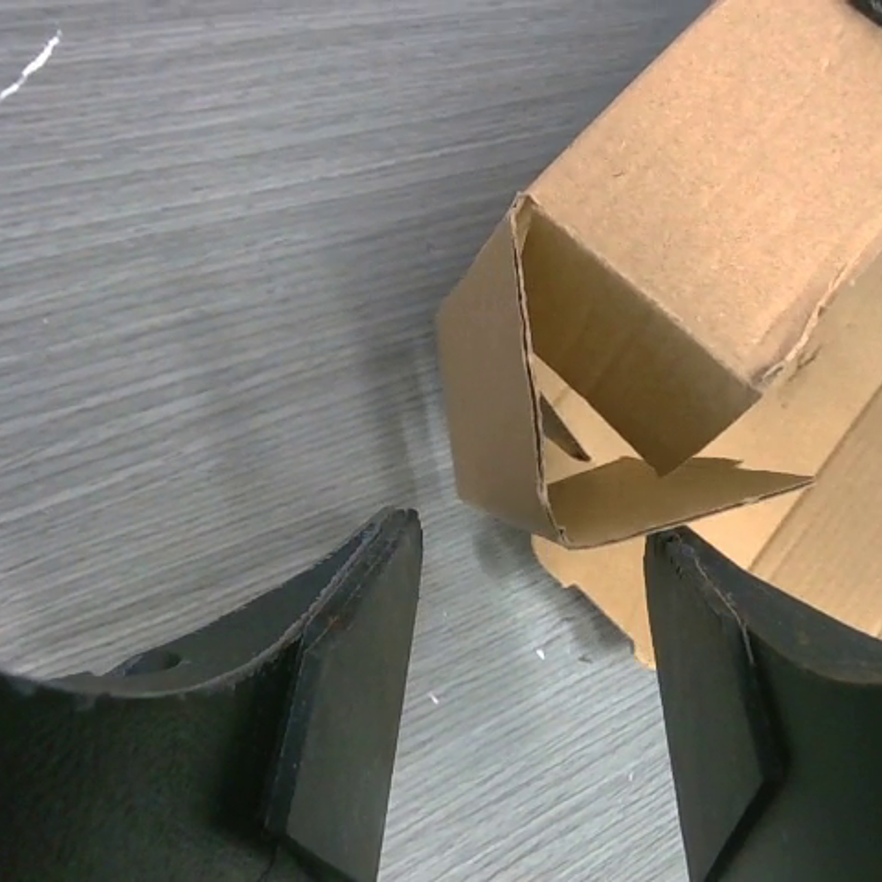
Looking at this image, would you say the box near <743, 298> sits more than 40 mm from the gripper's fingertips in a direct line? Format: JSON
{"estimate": true}
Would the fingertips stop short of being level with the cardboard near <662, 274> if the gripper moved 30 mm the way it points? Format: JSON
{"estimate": false}
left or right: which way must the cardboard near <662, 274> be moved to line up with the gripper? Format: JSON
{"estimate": "left"}
